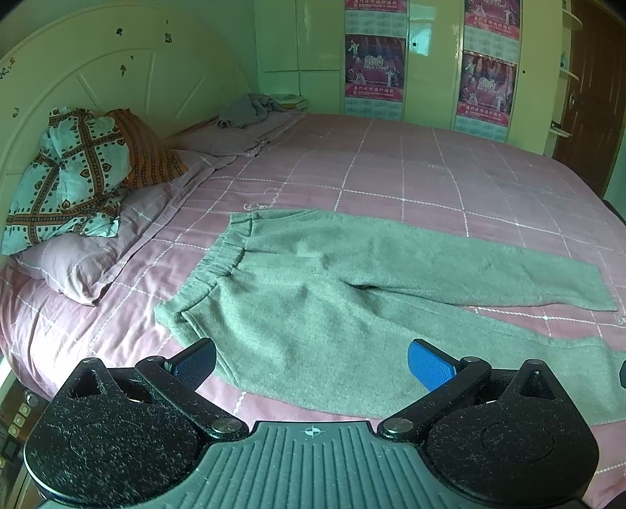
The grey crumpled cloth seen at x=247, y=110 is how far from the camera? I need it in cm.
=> 117.9 centimetres.
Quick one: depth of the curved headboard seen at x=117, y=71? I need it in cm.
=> 66.5 centimetres.
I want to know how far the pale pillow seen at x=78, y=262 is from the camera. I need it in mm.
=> 469 millimetres.
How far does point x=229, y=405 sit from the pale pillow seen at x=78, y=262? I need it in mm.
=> 457 millimetres.
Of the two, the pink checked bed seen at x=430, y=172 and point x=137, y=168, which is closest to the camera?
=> Point x=137, y=168.
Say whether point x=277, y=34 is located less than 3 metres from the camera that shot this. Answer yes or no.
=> Yes.
